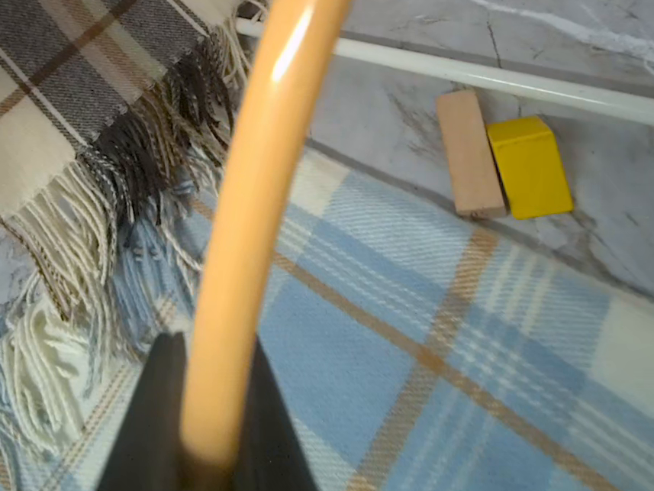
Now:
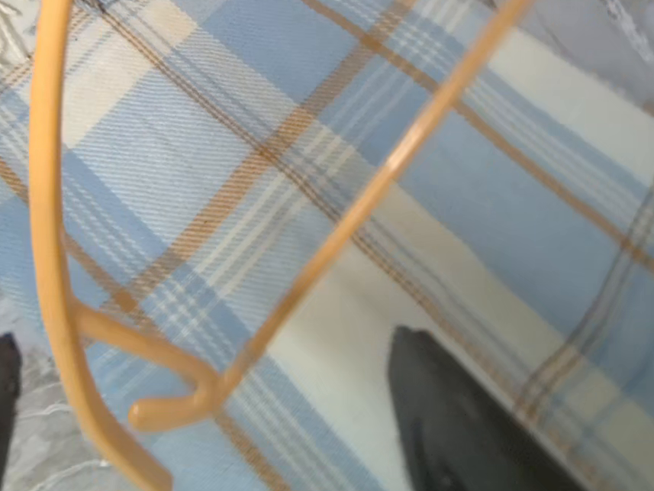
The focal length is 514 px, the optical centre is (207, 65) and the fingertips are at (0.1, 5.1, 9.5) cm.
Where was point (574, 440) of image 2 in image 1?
out of view
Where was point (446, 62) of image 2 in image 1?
[532, 386]
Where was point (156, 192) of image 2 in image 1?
out of view
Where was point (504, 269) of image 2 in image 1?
out of view
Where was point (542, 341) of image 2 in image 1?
out of view
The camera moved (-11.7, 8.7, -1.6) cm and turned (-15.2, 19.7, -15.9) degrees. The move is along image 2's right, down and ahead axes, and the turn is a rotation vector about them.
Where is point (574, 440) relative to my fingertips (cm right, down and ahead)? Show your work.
Same point in image 1: out of view, so can't triangulate
Estimated depth ≈ 22.7 cm
Right of the camera ≈ 16.2 cm
Down from the camera ≈ 15.4 cm
From the fingertips = (right, down, depth) - fingertips = (16.2, 15.4, 22.7) - (0.1, 5.1, 9.5) = (16.1, 10.3, 13.2) cm
Would the fingertips close on that exact spot? no
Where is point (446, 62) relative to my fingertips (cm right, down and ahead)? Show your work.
Same point in image 1: (532, 386)
Lens distortion: small
With the camera's turn undone = (532, 386) rotated by (15.2, -19.7, 15.9) degrees = (242, 235)
Shift in x = 242 - 446 = -204 px
Pixels from centre = 242 - 207 = 35 px
Depth = (focal length × move right - pixels from centre × move ahead) / shift = (514 × (-11.7) - 35 × (-1.6)) / (-204) = (-6013.8 - (-56)) / (-204) = -5957.8 / (-204) = 29.2 cm
Right of the camera = (x - centre x) × depth / focal length = (446 - 207) × 29.2 / 514 = 13.6 cm
Down from the camera = (y - centre y) × depth / focal length = (62 - 65) × 29.2 / 514 = -0.2 cm
From the fingertips = (right, down, depth) - fingertips = (13.6, -0.2, 29.2) - (0.1, 5.1, 9.5) = (13.5, -5.3, 19.7) cm
Would the fingertips close on that exact spot? no
